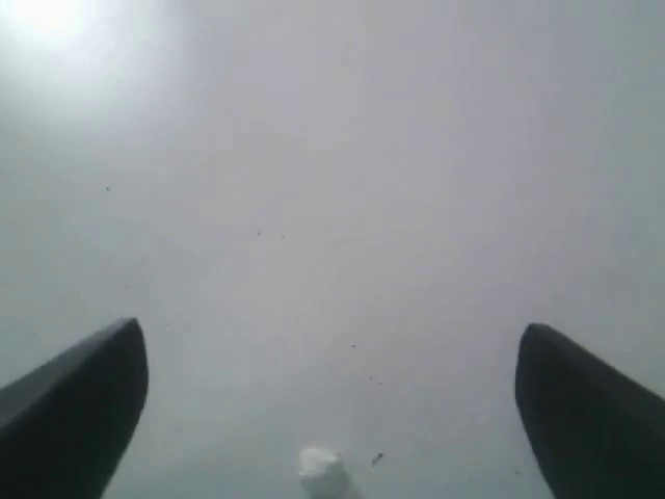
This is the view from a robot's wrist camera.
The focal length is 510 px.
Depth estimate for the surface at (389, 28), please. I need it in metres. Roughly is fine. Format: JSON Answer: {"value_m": 0.38}
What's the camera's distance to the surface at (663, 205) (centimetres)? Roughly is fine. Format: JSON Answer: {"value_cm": 28}
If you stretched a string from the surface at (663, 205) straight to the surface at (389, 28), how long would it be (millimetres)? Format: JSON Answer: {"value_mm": 220}
